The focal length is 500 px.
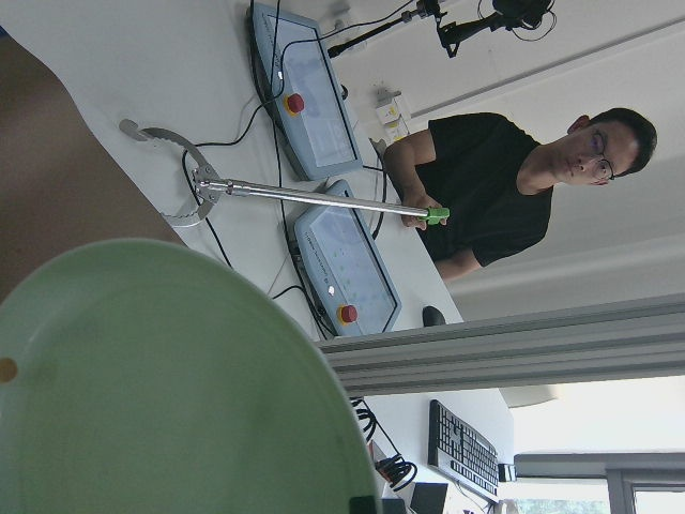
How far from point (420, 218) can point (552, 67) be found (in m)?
1.39

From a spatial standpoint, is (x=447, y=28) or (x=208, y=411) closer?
(x=208, y=411)

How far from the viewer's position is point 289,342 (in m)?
0.22

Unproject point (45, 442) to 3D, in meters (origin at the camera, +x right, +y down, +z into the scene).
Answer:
(-0.128, 0.079, 0.214)

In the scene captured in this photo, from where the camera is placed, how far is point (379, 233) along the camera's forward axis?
1.09 meters

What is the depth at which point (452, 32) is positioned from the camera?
3.486 ft

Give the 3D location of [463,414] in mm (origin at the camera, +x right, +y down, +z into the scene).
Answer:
(316, 405, 1302)

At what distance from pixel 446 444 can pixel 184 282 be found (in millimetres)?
1046

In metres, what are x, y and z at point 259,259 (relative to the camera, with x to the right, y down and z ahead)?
(-0.122, 0.000, 0.726)

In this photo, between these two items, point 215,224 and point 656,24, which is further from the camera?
point 656,24

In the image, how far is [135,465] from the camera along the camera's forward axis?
0.707 ft

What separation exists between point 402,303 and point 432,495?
392 mm

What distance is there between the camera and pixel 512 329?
41.5 cm

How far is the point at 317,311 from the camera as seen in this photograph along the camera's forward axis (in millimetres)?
821

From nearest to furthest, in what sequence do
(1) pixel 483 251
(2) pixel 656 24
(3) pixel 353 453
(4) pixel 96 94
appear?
(3) pixel 353 453
(4) pixel 96 94
(1) pixel 483 251
(2) pixel 656 24

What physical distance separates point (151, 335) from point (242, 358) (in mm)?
42

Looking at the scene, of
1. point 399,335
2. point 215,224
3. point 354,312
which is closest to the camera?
point 399,335

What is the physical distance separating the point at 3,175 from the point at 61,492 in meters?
0.23

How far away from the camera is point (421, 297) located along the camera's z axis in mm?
1220

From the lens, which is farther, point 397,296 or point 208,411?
point 397,296

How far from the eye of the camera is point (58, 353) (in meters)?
0.22

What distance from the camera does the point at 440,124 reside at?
1.48 metres

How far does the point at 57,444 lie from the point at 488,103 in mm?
2344
